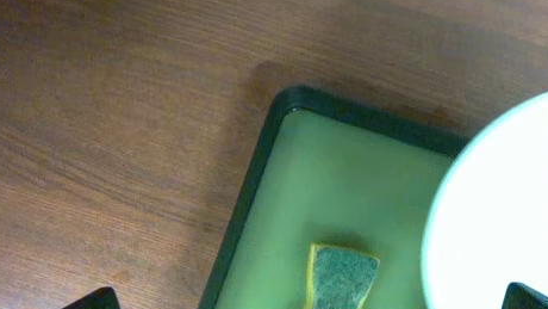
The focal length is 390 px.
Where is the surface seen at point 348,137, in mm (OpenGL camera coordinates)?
(68, 15, -349)

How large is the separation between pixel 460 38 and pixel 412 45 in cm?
5.0

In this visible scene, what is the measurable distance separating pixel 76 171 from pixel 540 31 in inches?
18.49

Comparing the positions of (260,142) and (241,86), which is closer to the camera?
(260,142)

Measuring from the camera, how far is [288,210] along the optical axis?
1.101 feet

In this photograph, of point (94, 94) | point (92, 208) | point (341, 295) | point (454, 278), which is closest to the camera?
point (454, 278)

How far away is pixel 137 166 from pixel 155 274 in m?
0.097

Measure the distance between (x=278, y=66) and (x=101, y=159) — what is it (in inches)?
7.16

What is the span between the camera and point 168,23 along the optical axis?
1.302 ft

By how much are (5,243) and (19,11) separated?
8.83 inches

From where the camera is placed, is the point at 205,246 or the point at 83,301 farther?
the point at 205,246

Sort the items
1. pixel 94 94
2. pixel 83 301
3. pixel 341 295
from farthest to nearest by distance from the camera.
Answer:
pixel 94 94, pixel 341 295, pixel 83 301

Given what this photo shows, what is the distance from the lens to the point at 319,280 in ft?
0.996

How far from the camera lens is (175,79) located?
1.247ft

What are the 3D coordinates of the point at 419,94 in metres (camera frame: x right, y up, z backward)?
(0.141, 0.058, -0.363)

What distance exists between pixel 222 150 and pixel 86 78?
148 mm

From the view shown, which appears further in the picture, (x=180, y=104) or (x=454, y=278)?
(x=180, y=104)

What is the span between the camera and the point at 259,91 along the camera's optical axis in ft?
1.223

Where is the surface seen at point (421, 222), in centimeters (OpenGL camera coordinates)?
(12.9, -5.9, -32.5)

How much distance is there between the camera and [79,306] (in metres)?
0.084

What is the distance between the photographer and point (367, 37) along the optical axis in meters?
0.382

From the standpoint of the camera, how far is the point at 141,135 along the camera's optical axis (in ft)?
1.203

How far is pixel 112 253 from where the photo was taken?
13.38 inches
